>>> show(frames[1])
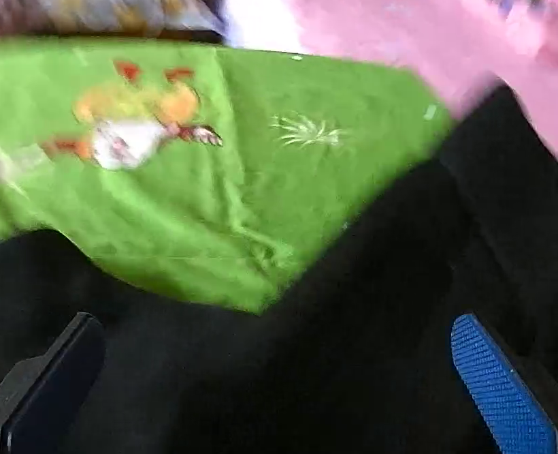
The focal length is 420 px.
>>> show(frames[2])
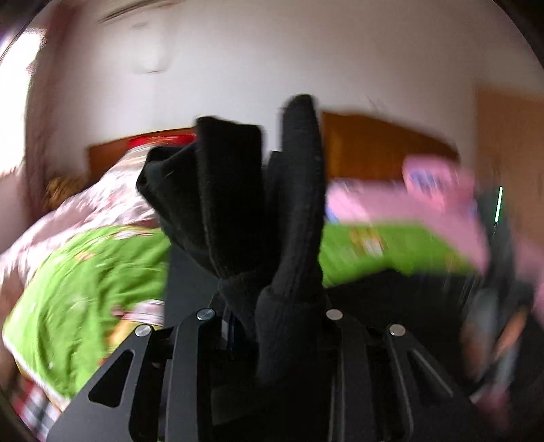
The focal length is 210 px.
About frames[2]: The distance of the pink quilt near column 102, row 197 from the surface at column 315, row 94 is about 66.5 inches.
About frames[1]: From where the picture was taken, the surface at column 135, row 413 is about 6.0 inches away.
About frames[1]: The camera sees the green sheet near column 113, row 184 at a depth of 9.2 inches.
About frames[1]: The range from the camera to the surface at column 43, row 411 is 2.8 inches.
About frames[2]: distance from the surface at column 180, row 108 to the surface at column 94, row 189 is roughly 34.5 inches
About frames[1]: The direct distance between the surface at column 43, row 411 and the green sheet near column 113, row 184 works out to 7.1 inches.
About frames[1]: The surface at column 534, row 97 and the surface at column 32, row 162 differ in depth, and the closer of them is the surface at column 32, row 162.
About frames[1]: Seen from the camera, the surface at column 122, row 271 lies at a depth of 7.8 inches.
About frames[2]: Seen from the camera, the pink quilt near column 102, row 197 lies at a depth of 39.5 inches.
